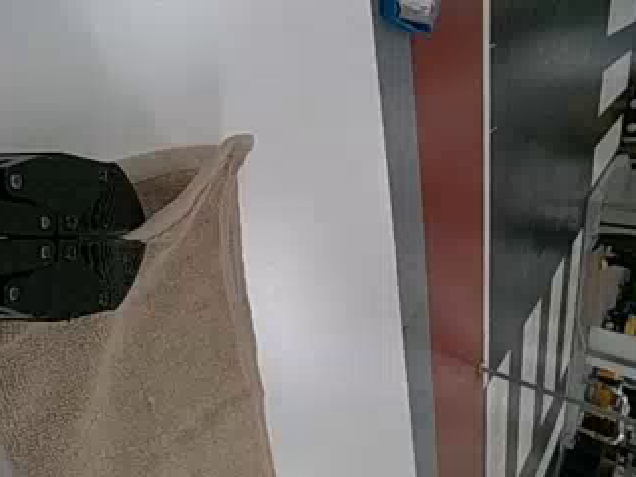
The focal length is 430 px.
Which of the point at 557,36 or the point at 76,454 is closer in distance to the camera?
the point at 76,454

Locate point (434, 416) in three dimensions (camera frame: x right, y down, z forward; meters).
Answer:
(0.767, 1.184, 2.908)

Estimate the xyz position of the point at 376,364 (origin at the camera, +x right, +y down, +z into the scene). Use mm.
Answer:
(65, 141, 486)

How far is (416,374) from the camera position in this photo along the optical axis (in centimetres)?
259.5

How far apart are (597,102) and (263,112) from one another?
6221mm

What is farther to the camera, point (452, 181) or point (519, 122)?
point (519, 122)

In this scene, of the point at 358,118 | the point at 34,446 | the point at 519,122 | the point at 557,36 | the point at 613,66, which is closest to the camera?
the point at 34,446

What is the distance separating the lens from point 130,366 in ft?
0.804

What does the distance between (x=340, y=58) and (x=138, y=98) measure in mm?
187

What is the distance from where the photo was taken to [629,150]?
7.175 m

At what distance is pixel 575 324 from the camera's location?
6.275 meters

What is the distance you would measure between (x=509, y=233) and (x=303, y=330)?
3419mm

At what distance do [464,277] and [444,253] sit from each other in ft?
1.303

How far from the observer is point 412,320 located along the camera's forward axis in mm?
2443

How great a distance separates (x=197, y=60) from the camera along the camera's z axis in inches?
10.12

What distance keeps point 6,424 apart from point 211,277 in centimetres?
12.9

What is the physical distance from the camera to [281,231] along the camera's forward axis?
1.102ft

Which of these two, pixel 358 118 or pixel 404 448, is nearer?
pixel 358 118

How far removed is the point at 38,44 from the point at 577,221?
20.051 feet

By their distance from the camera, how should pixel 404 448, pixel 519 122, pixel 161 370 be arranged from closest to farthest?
pixel 161 370 < pixel 404 448 < pixel 519 122

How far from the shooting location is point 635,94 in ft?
23.694

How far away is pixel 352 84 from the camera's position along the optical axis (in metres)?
0.375

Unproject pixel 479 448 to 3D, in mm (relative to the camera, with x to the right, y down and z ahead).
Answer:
(1395, 1819, 3806)
